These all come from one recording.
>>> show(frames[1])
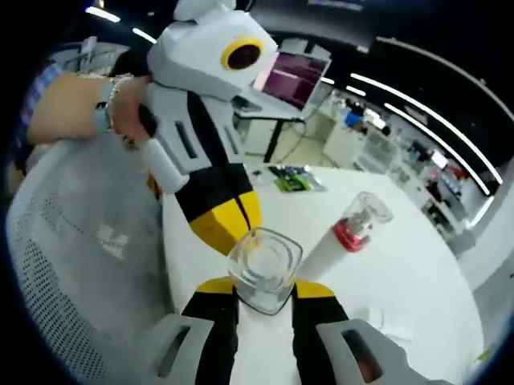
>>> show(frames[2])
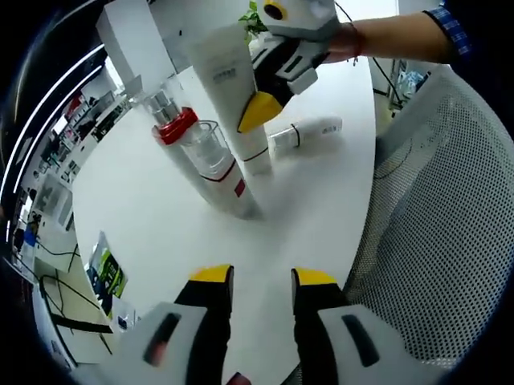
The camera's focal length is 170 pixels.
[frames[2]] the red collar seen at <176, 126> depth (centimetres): 11.5
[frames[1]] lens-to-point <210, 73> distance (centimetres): 8.1
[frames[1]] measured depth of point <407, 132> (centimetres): 305.0
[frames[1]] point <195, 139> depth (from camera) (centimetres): 8.9
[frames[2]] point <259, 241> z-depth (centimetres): 18.8
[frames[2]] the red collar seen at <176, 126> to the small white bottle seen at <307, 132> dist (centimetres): 18.6
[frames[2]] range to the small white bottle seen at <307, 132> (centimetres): 23.5
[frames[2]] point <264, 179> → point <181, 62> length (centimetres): 384.0
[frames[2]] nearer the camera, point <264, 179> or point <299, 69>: point <299, 69>
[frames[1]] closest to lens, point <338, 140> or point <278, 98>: point <278, 98>
